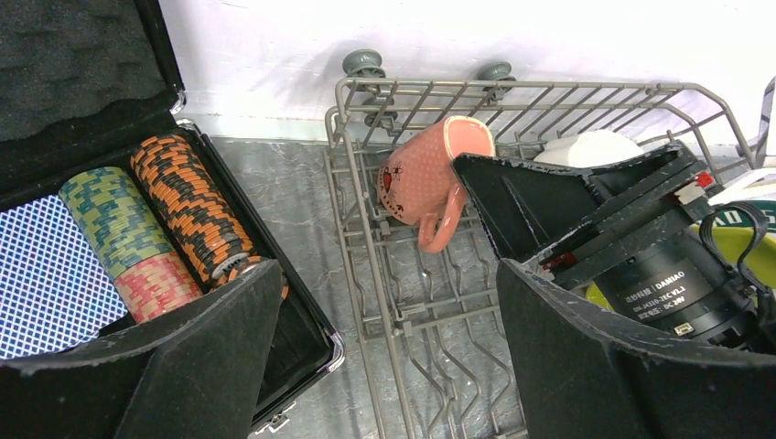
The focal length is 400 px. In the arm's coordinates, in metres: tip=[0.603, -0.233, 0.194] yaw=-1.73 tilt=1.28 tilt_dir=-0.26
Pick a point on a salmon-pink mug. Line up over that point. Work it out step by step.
Salmon-pink mug: at (421, 192)
Where the gripper would land: (327, 320)
Offset right in the picture ≈ 0.057 m
Offset up in the picture ≈ 0.089 m
Picture right, in the arm's axes = (cos(yaw), sin(yaw)) = (cos(-1.73), sin(-1.73)) = (-0.159, -0.987)
Picture up, in the arm's axes = (-sin(yaw), cos(yaw)) = (0.987, -0.159)
Move = offset right × picture right + offset up × picture up = 0.057 × (-0.159, -0.987) + 0.089 × (0.987, -0.159) = (0.079, -0.070) m
New position = tip + move = (0.603, -0.233) + (0.079, -0.070) = (0.682, -0.303) m
Length of the move = √(0.079² + (-0.070)²) = 0.106 m
Lined up before moving (within 0.02 m)? 0.106 ≥ 0.02, so no
